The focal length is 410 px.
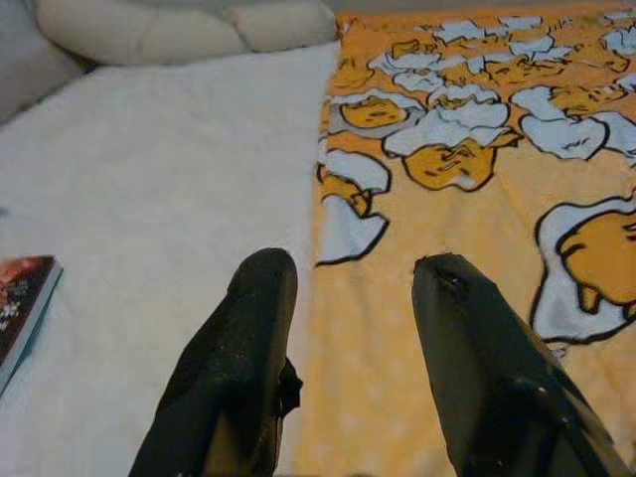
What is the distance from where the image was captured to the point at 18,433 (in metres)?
0.295

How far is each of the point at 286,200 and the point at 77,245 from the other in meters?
0.246

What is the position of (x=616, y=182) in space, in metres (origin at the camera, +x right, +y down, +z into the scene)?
(0.325, -0.065, 0.448)

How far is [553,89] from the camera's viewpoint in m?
0.700

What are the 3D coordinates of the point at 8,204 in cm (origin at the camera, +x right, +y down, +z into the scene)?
(-42.6, -5.1, 54.8)

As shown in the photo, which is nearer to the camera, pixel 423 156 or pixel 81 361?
pixel 81 361

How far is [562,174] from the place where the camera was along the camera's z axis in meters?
0.473

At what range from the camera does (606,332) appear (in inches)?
11.65

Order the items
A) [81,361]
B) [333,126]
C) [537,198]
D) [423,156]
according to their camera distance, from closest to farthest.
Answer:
[81,361] → [537,198] → [423,156] → [333,126]

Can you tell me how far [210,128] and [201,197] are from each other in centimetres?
23.2

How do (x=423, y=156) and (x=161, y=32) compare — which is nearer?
(x=423, y=156)

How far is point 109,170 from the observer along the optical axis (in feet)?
1.997

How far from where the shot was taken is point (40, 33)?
980 millimetres

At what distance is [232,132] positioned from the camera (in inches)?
26.95

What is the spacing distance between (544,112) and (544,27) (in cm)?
59.1

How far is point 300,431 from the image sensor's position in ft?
0.865

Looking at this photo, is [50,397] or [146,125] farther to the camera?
[146,125]

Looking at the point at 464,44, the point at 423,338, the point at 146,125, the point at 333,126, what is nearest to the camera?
the point at 423,338

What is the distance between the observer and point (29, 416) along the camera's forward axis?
0.304 metres

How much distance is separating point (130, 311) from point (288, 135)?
38.6 cm

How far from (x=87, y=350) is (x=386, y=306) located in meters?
0.256

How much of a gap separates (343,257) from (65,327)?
0.262 metres

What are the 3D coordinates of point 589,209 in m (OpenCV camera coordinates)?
(0.271, -0.033, 0.411)
